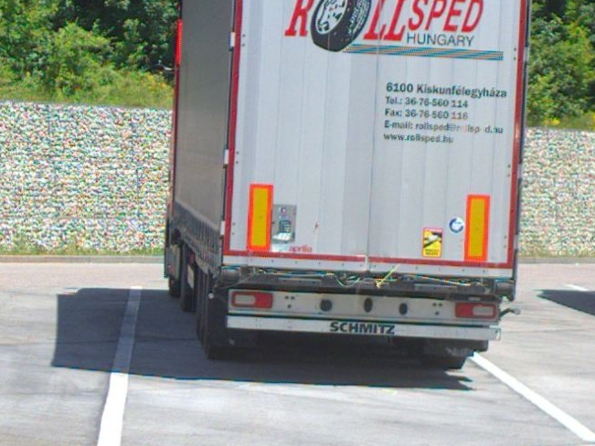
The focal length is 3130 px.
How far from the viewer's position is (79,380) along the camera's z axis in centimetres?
2601

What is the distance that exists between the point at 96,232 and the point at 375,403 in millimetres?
29533

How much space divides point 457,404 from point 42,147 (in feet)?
95.2

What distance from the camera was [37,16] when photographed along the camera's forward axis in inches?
2255

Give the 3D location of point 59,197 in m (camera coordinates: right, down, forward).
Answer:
(-4.11, -0.43, 54.06)

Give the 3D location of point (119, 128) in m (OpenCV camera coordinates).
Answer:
(-3.15, -1.66, 55.34)

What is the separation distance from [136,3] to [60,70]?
8.97 ft

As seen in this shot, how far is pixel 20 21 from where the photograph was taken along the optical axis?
56.3 m

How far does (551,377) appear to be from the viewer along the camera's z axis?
28560 mm

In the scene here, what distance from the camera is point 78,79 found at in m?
58.1

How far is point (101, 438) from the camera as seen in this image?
21.1 metres

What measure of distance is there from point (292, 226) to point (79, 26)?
32.8 m

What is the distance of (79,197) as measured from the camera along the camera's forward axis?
5440 centimetres

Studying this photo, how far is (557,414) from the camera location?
24.6 meters

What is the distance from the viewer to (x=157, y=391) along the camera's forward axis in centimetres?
2522

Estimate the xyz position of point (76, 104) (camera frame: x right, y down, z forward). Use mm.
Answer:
(-3857, -2056, 54670)
